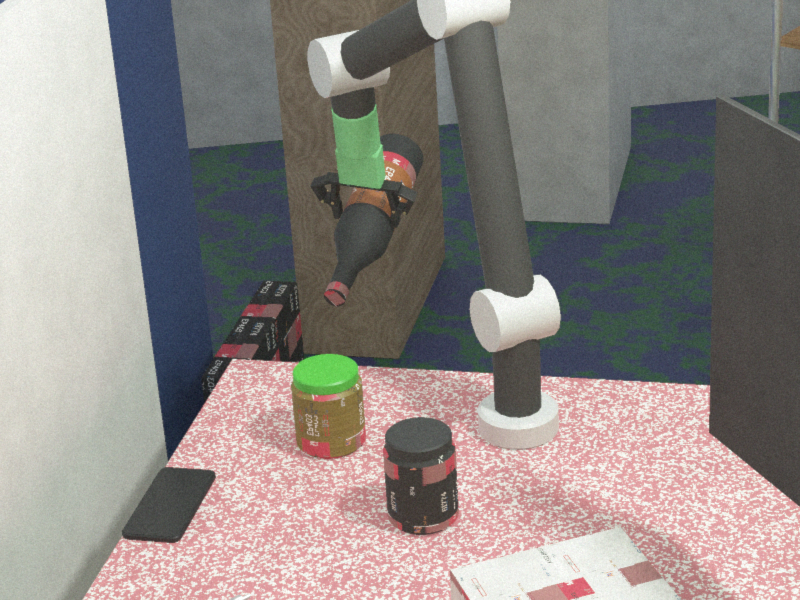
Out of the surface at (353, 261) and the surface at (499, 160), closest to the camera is the surface at (499, 160).
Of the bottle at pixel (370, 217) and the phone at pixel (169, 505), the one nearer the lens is the phone.
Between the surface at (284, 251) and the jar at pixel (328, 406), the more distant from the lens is the surface at (284, 251).
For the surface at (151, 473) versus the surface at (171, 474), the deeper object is the surface at (151, 473).
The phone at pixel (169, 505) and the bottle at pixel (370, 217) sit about 55cm from each other.
